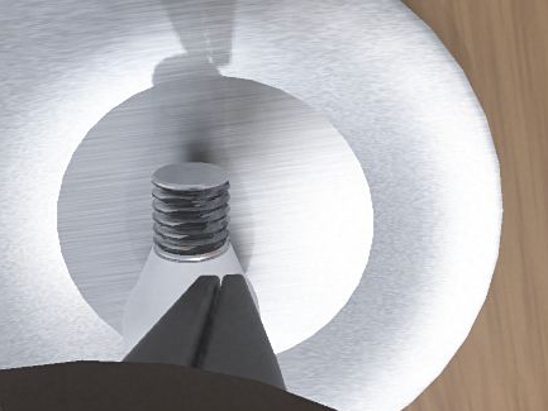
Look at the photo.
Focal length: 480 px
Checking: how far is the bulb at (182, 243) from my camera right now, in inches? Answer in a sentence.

Measured from the camera, the bulb at (182, 243) is 6.2 inches away.

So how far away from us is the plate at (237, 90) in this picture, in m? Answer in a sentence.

The distance from the camera to the plate at (237, 90) is 0.174 meters.

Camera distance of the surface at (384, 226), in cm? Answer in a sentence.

The surface at (384, 226) is at a depth of 19.4 centimeters.

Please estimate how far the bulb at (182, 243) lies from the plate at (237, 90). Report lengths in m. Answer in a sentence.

Measured point to point, the bulb at (182, 243) and the plate at (237, 90) are 0.058 meters apart.

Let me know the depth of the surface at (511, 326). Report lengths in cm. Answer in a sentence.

The camera sees the surface at (511, 326) at a depth of 22.0 centimeters.

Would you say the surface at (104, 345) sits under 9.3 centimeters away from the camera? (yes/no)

no

